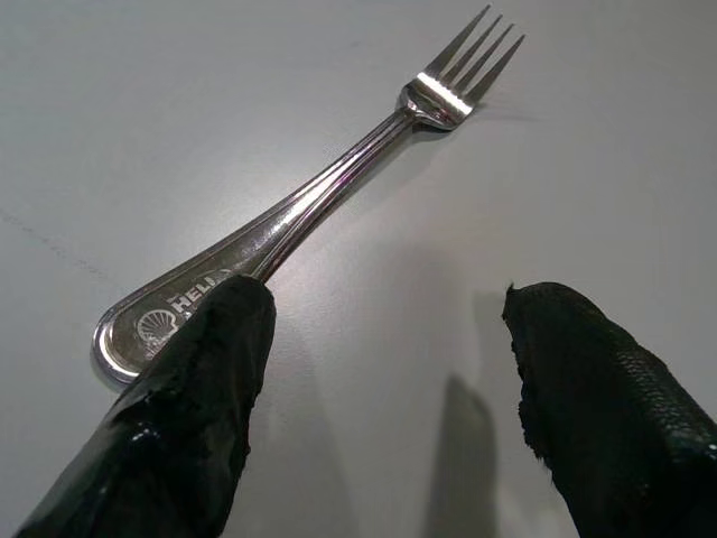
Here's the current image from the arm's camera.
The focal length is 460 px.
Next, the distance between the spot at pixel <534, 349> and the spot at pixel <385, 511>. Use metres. Looks like 0.054 m.
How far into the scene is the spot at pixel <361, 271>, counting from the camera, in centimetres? It's about 12.9 cm away.
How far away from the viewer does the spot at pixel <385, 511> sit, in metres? Looks like 0.106 m.
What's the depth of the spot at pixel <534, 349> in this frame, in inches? 3.4 in, roughly.
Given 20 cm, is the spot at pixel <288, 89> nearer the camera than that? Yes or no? Yes.
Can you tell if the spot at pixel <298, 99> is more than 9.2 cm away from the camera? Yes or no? Yes.
